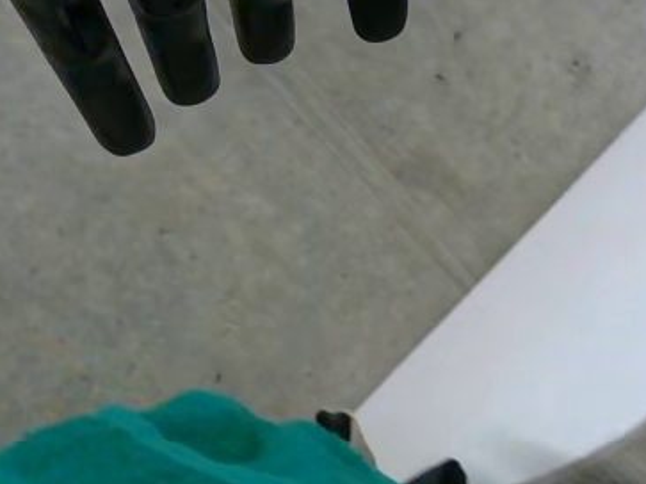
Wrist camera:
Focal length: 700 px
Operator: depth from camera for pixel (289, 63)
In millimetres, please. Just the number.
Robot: 579
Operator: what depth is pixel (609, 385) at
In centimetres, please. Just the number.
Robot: 31.6
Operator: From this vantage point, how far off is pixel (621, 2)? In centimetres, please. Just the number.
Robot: 64.7
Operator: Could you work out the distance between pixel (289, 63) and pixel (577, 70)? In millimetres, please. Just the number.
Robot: 265
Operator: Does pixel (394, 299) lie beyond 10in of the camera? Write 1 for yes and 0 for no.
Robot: 1
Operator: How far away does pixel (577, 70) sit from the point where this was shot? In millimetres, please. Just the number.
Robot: 634
